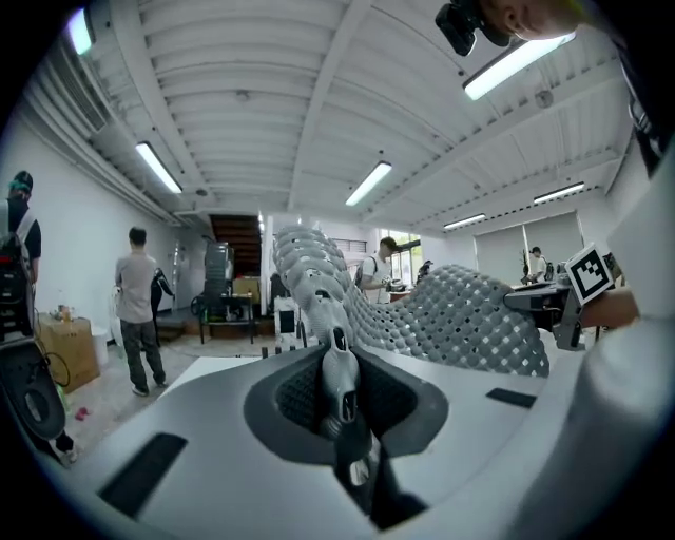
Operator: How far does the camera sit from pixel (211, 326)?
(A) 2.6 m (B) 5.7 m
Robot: (A)
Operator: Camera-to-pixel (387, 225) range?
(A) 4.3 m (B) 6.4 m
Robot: (A)
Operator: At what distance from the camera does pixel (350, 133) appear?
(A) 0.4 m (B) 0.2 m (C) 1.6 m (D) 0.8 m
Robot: (C)
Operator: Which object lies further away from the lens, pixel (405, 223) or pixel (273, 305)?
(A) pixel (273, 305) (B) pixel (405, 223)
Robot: (B)
